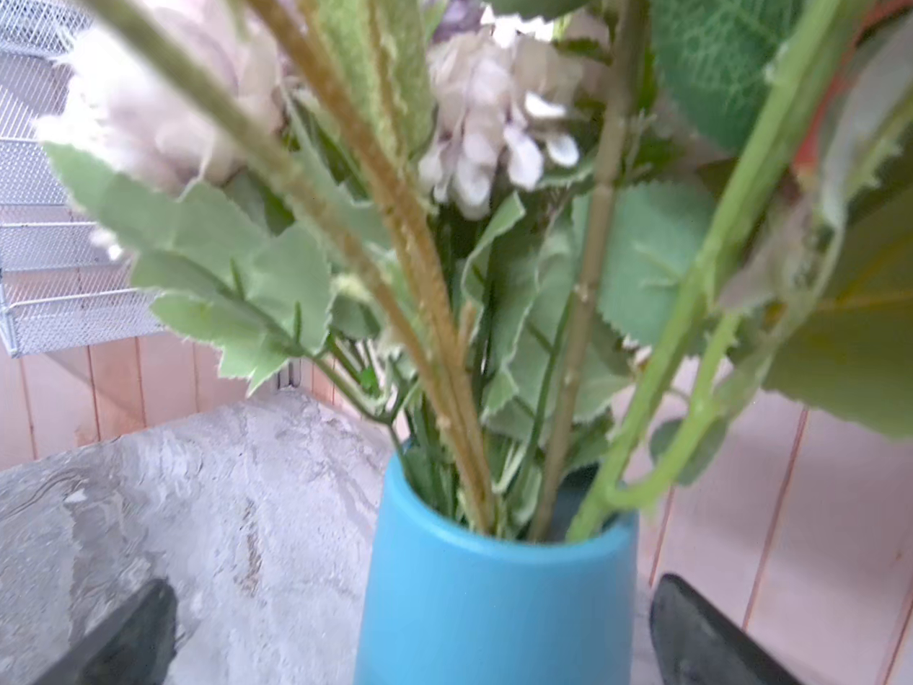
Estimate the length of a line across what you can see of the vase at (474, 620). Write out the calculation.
True span ~ 7.0 cm
Edges: (364, 610), (632, 636)
Span in the image = sqrt((632 - 364)**2 + (636 - 610)**2) = 269 px
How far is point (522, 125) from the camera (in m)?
0.097
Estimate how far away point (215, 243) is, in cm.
10.8
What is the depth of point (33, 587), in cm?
36.7
